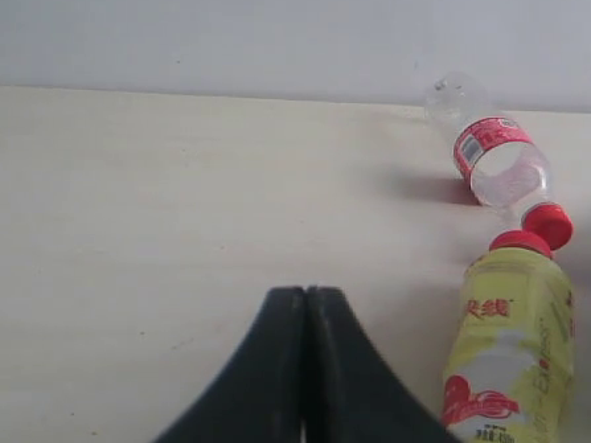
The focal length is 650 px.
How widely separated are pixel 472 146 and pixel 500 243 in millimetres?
131

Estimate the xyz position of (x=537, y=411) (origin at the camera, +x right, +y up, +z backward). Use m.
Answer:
(0.106, -0.083, -0.295)

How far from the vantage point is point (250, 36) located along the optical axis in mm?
648

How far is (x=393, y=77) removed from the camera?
2.279 ft

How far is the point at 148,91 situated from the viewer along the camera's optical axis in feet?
2.195

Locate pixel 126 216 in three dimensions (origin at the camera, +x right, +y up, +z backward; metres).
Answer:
(-0.125, 0.004, -0.486)

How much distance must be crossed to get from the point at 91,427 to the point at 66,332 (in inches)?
2.75

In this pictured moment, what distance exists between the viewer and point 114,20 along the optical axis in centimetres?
62.3

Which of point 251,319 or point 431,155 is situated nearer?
point 251,319

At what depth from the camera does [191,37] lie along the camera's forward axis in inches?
25.26

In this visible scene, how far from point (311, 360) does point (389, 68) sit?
0.626m

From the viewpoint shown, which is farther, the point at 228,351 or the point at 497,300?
the point at 228,351

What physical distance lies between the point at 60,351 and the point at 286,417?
1.078 feet

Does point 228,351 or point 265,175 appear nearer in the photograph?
point 228,351

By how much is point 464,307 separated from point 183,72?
0.416 meters

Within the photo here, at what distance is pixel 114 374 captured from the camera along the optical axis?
14.39 inches

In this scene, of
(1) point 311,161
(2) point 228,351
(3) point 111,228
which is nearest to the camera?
(2) point 228,351

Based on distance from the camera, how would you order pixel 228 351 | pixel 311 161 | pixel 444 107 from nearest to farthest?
pixel 228 351 < pixel 311 161 < pixel 444 107

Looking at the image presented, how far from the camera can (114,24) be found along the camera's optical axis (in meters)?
0.626

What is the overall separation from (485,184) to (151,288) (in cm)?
27.3

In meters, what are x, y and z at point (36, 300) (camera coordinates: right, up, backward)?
(-0.157, -0.047, -0.406)

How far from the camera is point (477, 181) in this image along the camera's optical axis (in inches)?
20.57

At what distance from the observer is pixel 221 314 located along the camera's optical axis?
1.348 feet
